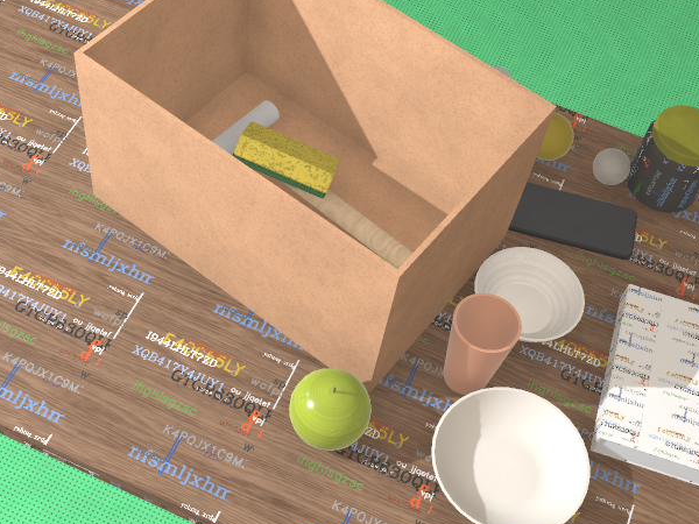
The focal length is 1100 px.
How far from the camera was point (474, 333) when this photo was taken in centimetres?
111.2

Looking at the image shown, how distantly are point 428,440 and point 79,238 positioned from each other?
1.408 ft

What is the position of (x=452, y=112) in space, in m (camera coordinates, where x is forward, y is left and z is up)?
(1.148, -0.107, 0.156)

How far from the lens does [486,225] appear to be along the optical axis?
1110 mm

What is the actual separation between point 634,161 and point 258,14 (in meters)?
0.46

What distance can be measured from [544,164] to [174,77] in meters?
0.44

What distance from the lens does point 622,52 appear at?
2.60 m

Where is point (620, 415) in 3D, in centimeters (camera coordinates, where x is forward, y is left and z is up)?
(109.4, -26.8, -15.2)

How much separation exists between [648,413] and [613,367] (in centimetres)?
5.9

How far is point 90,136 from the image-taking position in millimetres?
1122

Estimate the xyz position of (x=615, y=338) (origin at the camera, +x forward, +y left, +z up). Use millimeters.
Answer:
(1160, -280, -80)

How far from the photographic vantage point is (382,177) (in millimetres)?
1265

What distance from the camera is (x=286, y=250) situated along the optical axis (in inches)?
40.19

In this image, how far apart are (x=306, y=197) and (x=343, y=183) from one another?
5.7 centimetres

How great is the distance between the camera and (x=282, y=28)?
1.24 m

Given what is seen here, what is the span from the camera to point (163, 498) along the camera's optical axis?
1027mm

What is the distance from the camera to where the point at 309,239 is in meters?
0.98

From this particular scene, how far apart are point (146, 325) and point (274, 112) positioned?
305 millimetres
